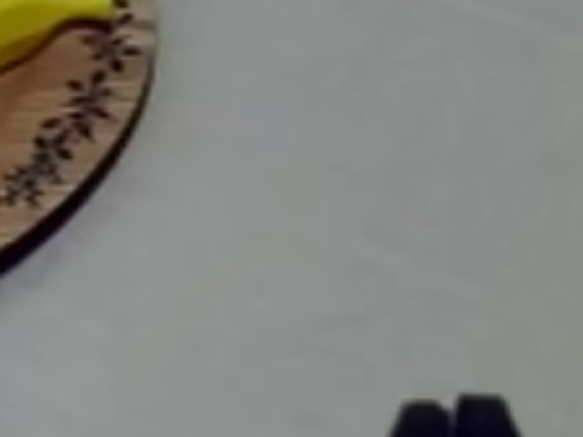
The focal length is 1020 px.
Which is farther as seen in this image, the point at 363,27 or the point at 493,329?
the point at 363,27

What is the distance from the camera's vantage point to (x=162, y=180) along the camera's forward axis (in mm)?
367

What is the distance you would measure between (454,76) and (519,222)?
83 mm

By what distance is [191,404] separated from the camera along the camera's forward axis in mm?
305

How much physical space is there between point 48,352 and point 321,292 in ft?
0.306

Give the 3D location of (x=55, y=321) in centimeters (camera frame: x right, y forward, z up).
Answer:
(-7.7, 32.1, -3.3)

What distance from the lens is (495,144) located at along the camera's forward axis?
1.304 ft

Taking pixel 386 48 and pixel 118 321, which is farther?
pixel 386 48

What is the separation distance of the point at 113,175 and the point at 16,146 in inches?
1.47

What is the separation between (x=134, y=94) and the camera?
379 millimetres

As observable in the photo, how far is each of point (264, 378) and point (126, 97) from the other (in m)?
0.125

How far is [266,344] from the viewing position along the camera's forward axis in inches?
12.74

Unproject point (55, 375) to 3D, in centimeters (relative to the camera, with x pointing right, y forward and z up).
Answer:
(-7.4, 30.7, -4.8)

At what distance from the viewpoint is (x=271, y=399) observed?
309 millimetres

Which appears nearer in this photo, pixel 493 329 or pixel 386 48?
pixel 493 329

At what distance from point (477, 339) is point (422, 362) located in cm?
2.2

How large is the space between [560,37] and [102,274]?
0.242 meters

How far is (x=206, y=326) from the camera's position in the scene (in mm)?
326

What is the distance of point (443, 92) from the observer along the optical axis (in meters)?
0.415

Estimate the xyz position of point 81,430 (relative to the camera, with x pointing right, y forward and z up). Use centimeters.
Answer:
(-6.4, 29.5, -6.3)

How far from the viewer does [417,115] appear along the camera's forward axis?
1.328 feet
